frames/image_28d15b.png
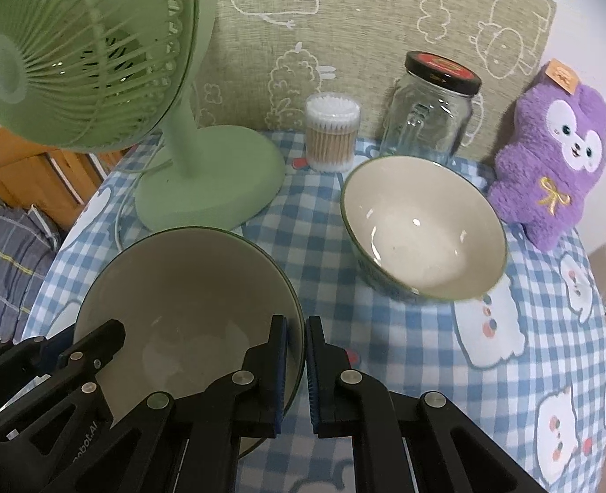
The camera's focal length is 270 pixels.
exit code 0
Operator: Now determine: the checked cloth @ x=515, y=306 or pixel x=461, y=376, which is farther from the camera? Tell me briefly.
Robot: The checked cloth @ x=515, y=306 is the more distant one.
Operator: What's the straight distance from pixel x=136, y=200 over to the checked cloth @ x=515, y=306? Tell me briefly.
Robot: Just about 40.9 cm.
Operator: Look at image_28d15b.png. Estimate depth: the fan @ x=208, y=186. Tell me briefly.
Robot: Close to 25.0 cm.
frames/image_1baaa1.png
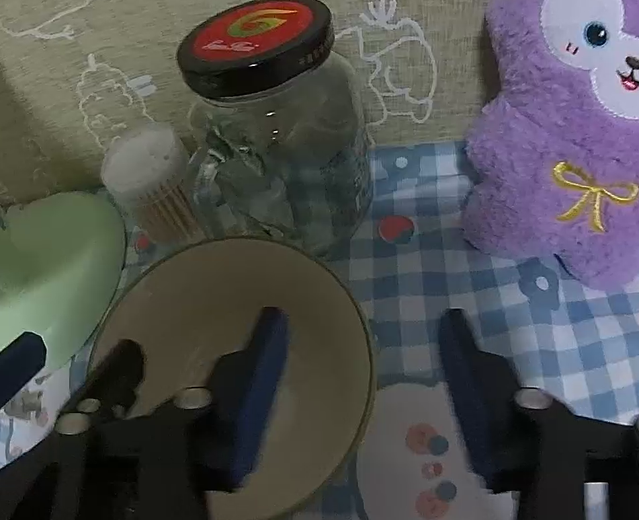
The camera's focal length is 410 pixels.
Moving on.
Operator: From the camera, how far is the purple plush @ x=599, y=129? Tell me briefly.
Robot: That's 14.4 cm.
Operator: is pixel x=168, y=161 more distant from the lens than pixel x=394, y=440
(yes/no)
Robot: Yes
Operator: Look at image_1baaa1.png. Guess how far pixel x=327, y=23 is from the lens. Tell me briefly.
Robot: The camera is 15.3 cm from pixel x=327, y=23.
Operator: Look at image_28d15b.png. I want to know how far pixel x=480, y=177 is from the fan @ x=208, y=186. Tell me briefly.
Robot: Somewhere around 33.3 cm.
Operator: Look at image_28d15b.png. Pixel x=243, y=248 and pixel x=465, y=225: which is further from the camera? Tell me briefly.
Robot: It's pixel x=465, y=225.
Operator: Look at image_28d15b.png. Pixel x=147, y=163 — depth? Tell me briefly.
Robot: Roughly 30.8 cm.
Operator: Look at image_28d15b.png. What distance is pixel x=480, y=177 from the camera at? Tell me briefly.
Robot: Roughly 29.6 cm from the viewpoint.
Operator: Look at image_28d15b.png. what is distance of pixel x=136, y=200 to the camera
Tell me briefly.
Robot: Looks like 25.8 cm.
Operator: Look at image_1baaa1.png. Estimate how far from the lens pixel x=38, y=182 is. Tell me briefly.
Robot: I'd say 34.3 cm.
